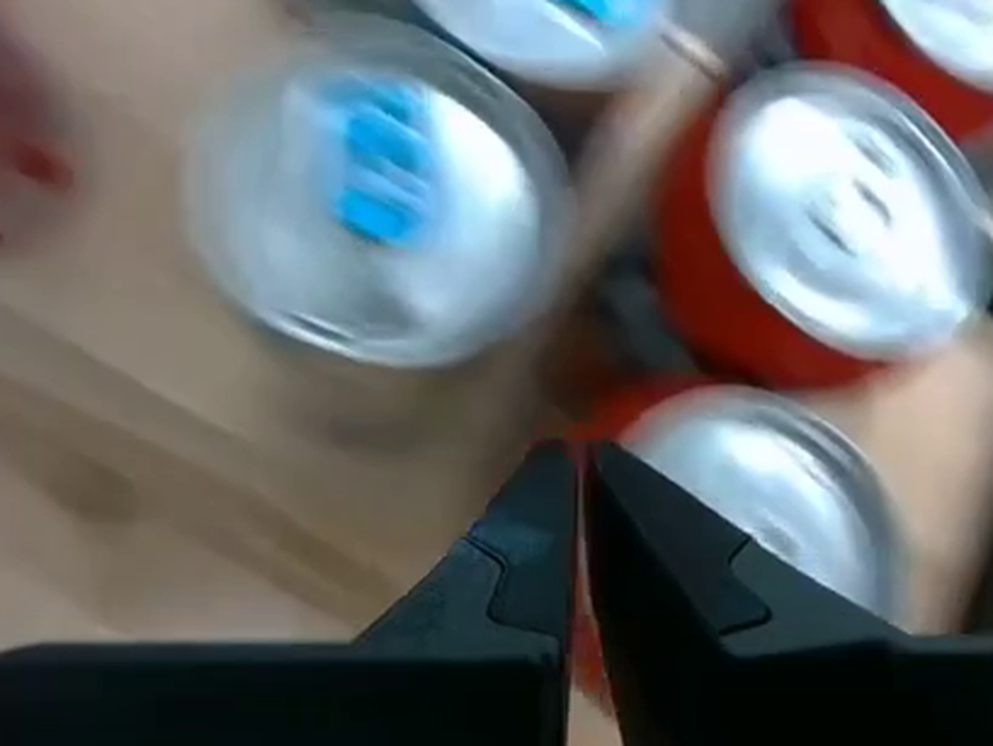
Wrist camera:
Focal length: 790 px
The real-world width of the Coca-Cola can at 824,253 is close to 6.5 centimeters.
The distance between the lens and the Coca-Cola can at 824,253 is 14.2 centimeters.
